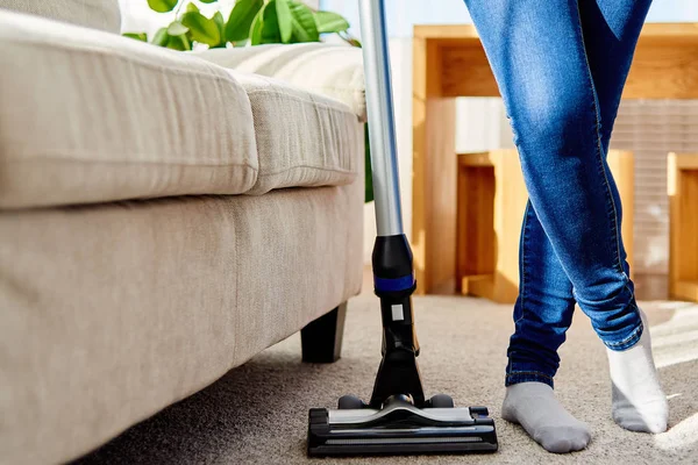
Q1. What is the true 3D distance from the vacuum cleaner head seen at (399,430) to the wooden table leg seen at (433,174), in m? Round it. Number only.
A1. 1.8

Q2. Find the distance between the black vacuum body seen at (398,386) and the camera. Use m. Round it. Number only.
A2. 1.8

Q3. Estimate the camera's range to the white sock seen at (638,387). Use m. Round it. Number only.
A3. 1.9

Q4. Say which is more distant from the camera: the wooden table leg seen at (433,174) or the vacuum cleaner head seen at (399,430).
A4. wooden table leg

Q5. Distance from the white sock seen at (638,387) to the black vacuum body seen at (398,386), in m? Round it. Number only.
A5. 0.4

